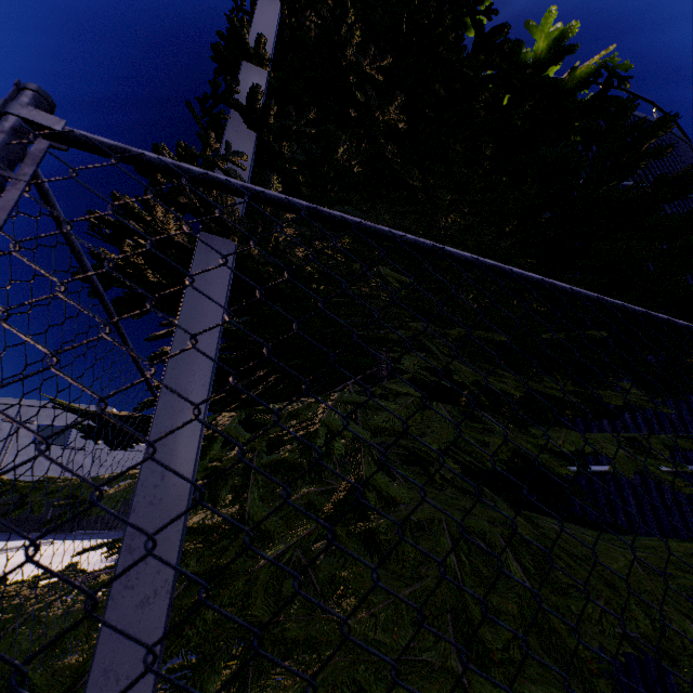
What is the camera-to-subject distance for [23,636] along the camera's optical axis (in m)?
1.46

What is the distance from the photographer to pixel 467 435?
7.44ft

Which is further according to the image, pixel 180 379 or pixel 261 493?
pixel 261 493

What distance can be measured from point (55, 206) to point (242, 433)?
5.20 ft

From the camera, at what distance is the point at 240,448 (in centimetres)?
63

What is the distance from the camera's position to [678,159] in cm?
896

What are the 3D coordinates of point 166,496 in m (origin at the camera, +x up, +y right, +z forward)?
(-0.52, -0.62, 1.20)

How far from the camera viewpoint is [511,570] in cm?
191

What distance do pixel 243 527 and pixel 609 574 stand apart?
2198 mm

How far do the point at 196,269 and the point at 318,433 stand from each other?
3.96 feet

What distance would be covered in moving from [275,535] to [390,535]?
0.73 m

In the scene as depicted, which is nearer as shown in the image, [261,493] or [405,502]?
[405,502]

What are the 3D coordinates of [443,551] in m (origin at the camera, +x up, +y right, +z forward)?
(-1.22, 0.58, 2.06)

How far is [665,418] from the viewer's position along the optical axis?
5543mm

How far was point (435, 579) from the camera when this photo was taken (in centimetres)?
188

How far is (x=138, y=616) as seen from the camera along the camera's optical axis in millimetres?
1051

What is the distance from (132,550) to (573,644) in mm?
1838

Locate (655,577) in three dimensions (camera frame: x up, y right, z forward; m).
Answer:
(-1.22, 1.63, 1.82)

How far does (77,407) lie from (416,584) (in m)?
2.64

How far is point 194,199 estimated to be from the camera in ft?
4.97

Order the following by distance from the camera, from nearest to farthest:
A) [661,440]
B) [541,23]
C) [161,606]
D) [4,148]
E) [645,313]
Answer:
[4,148] < [161,606] < [645,313] < [661,440] < [541,23]

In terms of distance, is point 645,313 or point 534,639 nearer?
point 645,313

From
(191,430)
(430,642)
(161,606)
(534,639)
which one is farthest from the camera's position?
(534,639)
